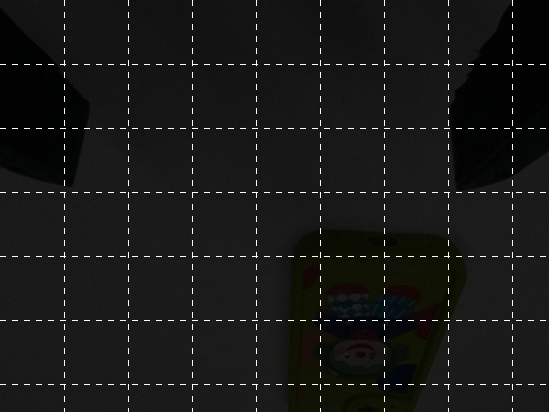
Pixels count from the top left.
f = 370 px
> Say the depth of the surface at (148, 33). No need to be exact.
12 cm
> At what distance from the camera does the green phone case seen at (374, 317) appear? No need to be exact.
17 cm
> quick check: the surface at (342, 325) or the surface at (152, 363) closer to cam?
The surface at (342, 325)
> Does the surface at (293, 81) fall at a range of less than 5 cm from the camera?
No
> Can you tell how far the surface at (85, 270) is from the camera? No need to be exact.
18 cm
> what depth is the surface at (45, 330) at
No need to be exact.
21 cm
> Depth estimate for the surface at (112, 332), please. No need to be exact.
21 cm
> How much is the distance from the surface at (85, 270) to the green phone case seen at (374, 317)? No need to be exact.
14 cm
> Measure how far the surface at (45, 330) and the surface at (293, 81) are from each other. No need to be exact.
19 cm
